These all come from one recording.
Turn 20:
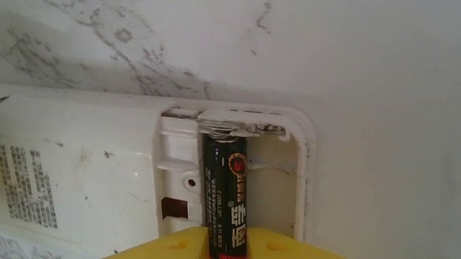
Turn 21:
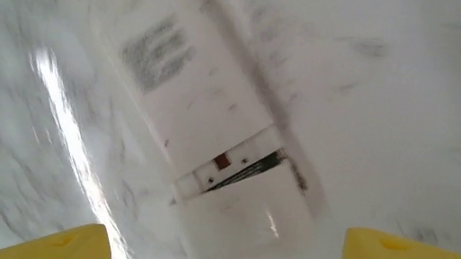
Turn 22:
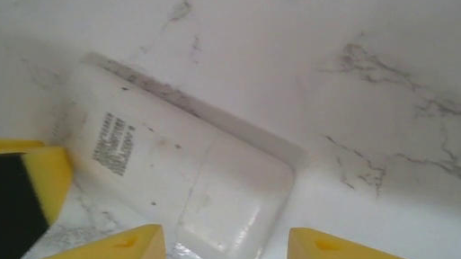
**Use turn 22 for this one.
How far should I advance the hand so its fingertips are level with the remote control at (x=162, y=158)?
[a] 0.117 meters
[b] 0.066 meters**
[b]

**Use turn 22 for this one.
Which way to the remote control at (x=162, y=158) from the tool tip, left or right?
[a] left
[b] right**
[a]

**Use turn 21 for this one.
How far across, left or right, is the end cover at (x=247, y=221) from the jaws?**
Right by 0.008 meters.

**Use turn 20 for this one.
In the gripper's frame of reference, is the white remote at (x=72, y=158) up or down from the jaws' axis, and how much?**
Up by 0.019 meters.

